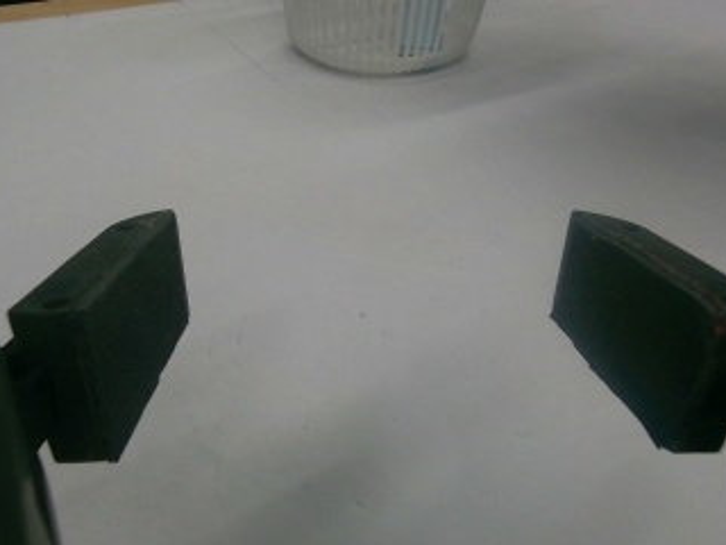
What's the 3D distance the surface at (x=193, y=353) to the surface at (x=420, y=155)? Around 5.9 inches.
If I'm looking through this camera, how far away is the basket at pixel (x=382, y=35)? Around 11.0 inches.
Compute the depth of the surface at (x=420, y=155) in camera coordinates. Around 9.7 inches.
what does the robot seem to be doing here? The task isn't clear; the open gripper is just over a mostly bare surface.
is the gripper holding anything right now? No, it's empty.
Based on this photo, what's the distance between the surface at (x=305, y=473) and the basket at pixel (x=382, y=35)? Around 9.5 inches.
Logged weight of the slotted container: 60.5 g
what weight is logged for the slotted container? 60.5 g
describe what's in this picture Two dark gripper fingers are spread open over a whitish surface, with the lower part of a pale, slotted container holding something blue-striped at the top edge.
